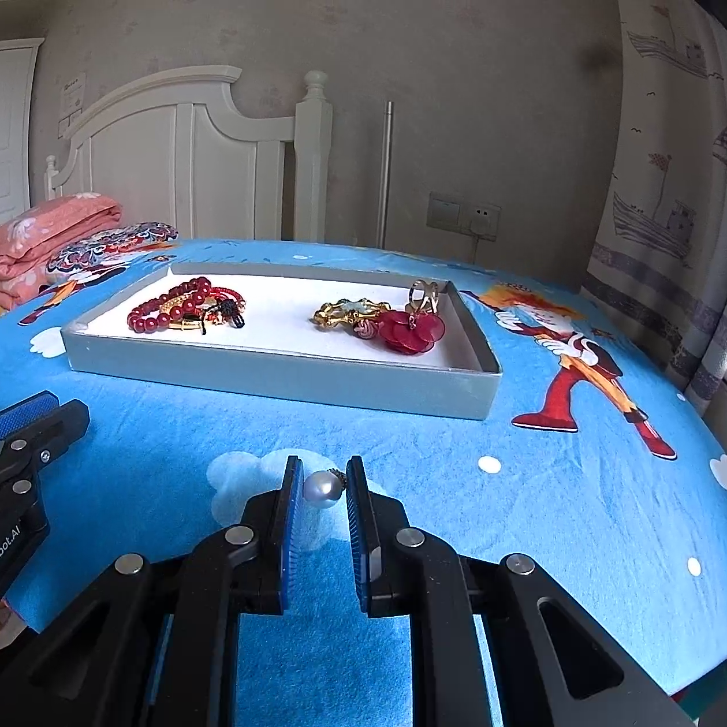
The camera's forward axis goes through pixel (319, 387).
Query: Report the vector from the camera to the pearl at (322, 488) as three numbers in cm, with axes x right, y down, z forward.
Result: (0.0, 3.7, 11.8)
